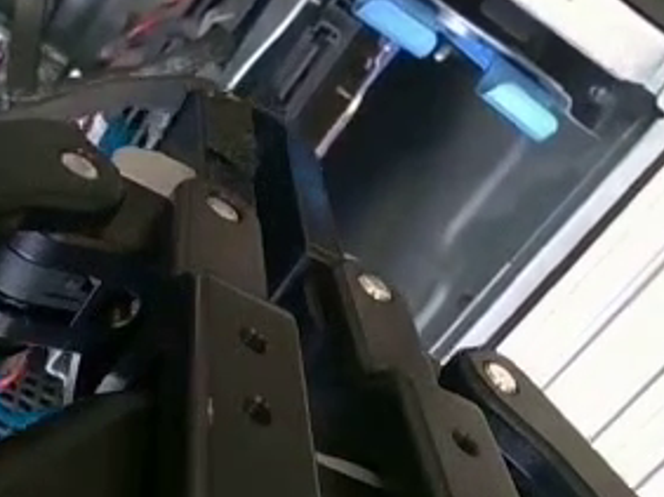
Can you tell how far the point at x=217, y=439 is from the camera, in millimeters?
I'd estimate 77 mm.
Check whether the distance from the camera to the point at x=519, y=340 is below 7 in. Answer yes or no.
No.
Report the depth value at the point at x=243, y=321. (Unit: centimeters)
Estimated at 9.4 cm.
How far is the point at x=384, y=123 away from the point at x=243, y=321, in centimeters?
Best guess: 19.8 cm.
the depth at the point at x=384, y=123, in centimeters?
28.6 cm from the camera.
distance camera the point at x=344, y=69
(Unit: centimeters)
Somewhere near 18.7 cm.
